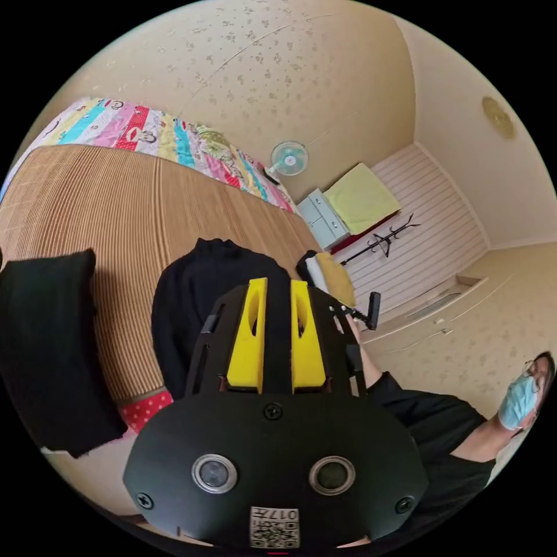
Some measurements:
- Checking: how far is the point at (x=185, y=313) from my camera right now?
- Around 0.35 m.
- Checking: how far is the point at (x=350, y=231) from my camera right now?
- Around 2.88 m.
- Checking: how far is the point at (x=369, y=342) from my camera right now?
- Around 2.27 m.
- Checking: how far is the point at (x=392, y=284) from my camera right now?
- Around 2.92 m.
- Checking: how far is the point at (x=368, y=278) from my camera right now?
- Around 3.19 m.
